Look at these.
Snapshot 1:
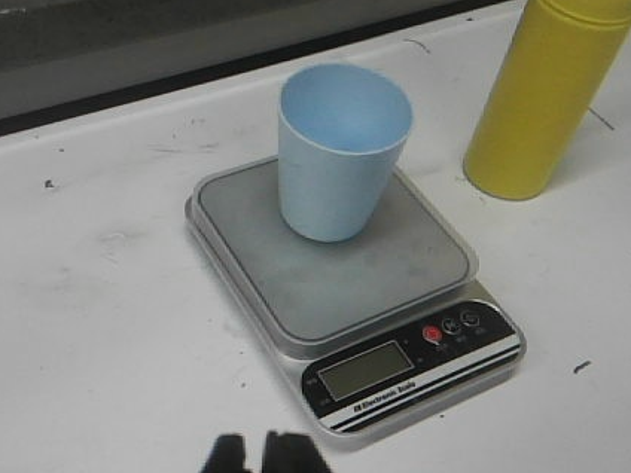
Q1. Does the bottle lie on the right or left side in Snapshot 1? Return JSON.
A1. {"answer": "right"}

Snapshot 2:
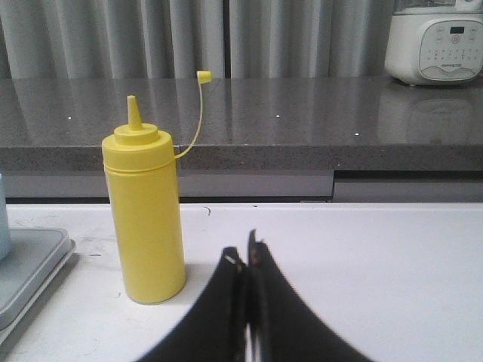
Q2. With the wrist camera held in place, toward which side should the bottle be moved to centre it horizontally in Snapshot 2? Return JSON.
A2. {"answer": "right"}

